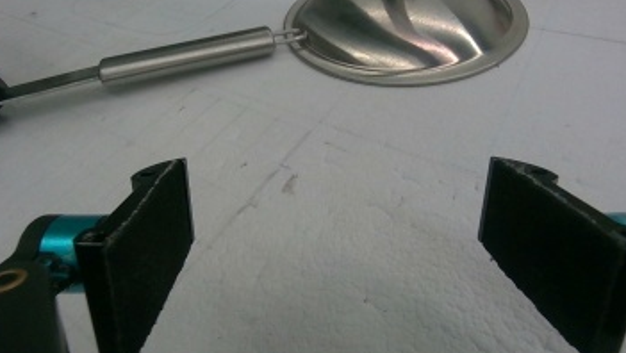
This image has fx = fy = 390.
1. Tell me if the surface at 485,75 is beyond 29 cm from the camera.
no
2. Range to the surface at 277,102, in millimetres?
201 mm
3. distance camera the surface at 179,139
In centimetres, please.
18.8 cm
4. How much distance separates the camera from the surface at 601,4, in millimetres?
232 mm
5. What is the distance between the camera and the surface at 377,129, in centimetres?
18.0 cm
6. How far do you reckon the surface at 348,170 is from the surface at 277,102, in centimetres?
6.1 cm
